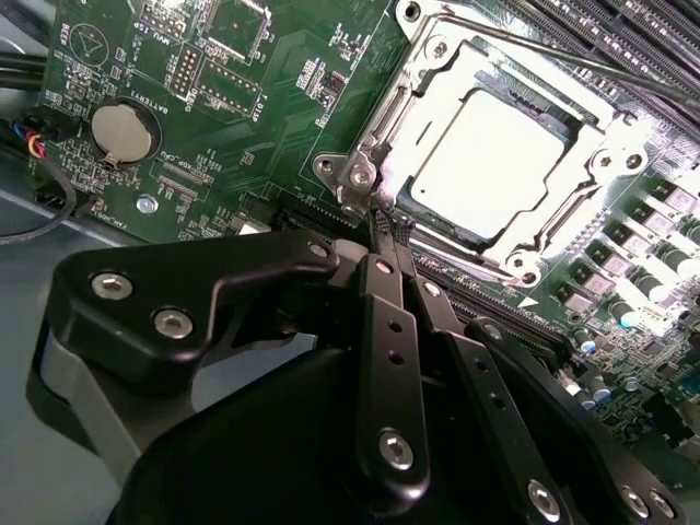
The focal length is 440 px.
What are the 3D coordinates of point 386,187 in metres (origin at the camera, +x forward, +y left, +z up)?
(0.151, -0.013, 0.025)

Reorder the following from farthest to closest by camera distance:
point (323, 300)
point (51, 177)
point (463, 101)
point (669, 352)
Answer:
point (669, 352) → point (51, 177) → point (463, 101) → point (323, 300)

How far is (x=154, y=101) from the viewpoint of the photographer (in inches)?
5.74

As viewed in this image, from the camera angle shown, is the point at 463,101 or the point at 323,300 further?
the point at 463,101

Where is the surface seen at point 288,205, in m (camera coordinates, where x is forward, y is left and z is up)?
(0.157, 0.022, 0.020)

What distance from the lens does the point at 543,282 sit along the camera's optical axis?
0.179 metres

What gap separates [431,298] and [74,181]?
13.7cm

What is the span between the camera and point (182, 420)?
6.9 cm

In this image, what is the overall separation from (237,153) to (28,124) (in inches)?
2.53

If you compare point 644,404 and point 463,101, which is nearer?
point 463,101

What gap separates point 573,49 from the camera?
0.134 metres

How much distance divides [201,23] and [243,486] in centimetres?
13.3

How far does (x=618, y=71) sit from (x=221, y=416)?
15.2 cm

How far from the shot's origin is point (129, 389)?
70 mm

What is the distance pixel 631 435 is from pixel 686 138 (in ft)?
0.501

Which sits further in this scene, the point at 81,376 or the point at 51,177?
the point at 51,177

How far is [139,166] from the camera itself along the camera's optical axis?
0.157 metres

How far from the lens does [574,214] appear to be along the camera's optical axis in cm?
15.8

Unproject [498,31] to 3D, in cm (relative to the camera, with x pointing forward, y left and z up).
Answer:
(13.0, -4.5, 6.9)

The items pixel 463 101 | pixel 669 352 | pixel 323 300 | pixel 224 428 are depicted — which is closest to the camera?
pixel 224 428

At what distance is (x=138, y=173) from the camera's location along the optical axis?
158 mm

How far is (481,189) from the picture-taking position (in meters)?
0.151
